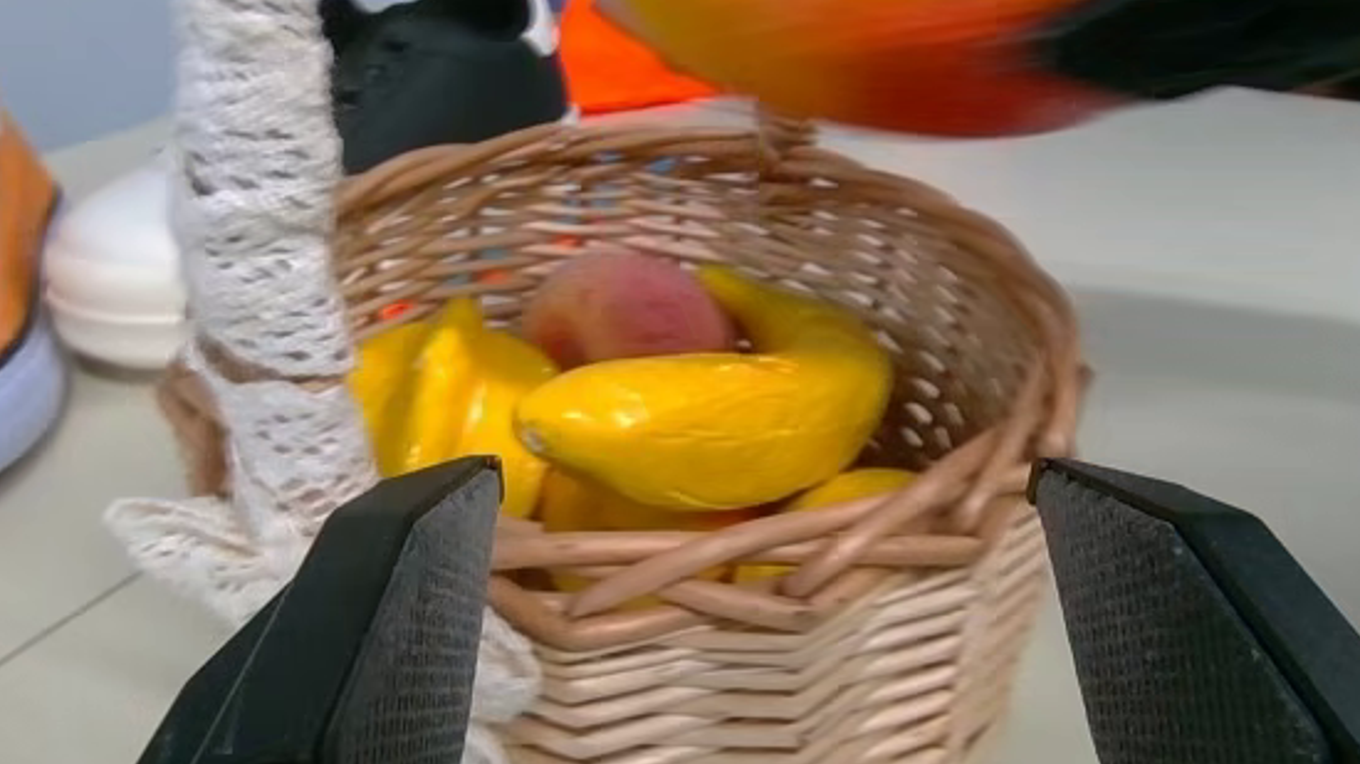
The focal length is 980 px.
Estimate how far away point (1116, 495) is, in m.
0.087
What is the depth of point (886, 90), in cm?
15.3
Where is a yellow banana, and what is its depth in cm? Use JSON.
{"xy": [703, 426], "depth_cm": 19.8}
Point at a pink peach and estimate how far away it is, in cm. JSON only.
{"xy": [624, 300], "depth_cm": 27.4}
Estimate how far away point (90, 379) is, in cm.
37.3
